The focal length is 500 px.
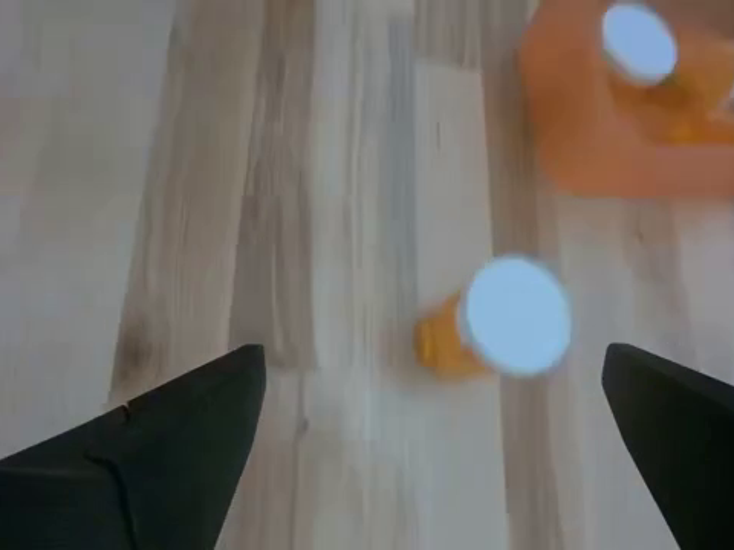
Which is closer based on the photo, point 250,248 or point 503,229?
point 250,248

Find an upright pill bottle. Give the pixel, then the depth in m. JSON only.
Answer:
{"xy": [500, 324], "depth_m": 0.180}

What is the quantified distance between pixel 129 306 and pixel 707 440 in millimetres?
209

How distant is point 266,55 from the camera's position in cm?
26.7

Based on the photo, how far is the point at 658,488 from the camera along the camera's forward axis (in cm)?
8.4

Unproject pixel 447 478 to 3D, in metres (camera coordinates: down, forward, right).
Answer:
(0.095, 0.225, 0.037)

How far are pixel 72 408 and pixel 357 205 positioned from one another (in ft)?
0.50

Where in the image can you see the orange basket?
[646, 138]

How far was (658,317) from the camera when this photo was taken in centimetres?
28.3

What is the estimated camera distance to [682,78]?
0.30 m

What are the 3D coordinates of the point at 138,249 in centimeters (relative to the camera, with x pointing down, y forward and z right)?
(-1.1, 22.1, -10.1)

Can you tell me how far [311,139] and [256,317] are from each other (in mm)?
98

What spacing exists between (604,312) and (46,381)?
274mm

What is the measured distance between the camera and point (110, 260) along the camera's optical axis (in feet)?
0.71

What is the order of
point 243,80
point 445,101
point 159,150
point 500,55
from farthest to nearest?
point 500,55 > point 445,101 > point 243,80 > point 159,150

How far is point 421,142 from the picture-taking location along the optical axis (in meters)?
0.28

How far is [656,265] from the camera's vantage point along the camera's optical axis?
0.29 m

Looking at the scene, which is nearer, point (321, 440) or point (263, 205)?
point (321, 440)

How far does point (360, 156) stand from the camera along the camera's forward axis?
264mm
